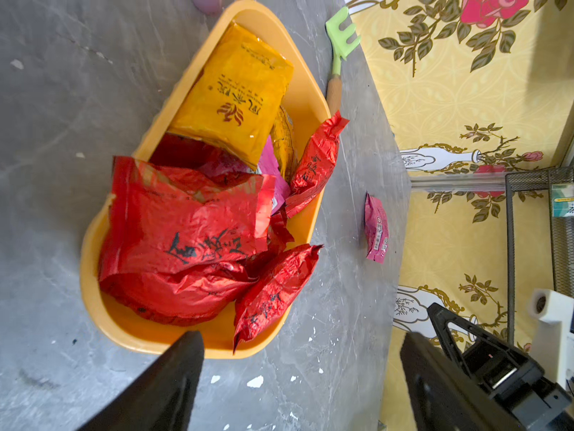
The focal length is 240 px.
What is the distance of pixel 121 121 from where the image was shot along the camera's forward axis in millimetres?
176

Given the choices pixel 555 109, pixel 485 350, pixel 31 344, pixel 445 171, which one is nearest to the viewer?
pixel 31 344

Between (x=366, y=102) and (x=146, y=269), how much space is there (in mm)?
527

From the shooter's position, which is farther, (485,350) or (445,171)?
(445,171)

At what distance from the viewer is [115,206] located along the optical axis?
0.364 feet

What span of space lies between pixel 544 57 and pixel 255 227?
2.118ft

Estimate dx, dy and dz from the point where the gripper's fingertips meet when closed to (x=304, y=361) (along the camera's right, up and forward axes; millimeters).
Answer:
(22, -155, 267)

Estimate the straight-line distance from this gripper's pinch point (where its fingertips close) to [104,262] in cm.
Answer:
9.4

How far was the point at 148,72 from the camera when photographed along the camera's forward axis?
0.187m

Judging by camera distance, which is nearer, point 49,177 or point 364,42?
point 49,177

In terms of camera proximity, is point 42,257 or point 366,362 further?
point 366,362

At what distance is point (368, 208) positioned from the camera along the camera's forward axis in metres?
0.511

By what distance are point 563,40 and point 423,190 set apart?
1.708 feet

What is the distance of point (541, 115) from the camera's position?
1.735 ft

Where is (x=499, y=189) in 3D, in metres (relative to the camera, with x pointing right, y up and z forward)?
(0.685, 0.078, 0.737)

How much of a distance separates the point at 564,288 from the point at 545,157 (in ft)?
1.082

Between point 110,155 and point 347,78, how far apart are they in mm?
410

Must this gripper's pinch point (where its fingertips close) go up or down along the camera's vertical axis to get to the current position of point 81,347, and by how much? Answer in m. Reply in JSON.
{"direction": "down", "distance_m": 0.033}

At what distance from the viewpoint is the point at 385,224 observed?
1.691 feet

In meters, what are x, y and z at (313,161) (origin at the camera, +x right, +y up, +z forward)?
(0.024, 0.046, 0.215)

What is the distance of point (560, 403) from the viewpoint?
0.641 ft

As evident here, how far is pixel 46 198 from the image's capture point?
0.149 metres

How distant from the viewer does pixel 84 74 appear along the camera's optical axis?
0.160m

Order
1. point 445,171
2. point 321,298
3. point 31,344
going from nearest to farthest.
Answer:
point 31,344, point 321,298, point 445,171

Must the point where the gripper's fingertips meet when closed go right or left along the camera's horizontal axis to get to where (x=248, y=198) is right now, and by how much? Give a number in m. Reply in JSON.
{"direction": "left", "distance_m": 0.028}

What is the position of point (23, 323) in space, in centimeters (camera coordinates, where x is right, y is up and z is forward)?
(-15.0, -5.7, 14.6)

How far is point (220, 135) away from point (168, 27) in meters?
0.124
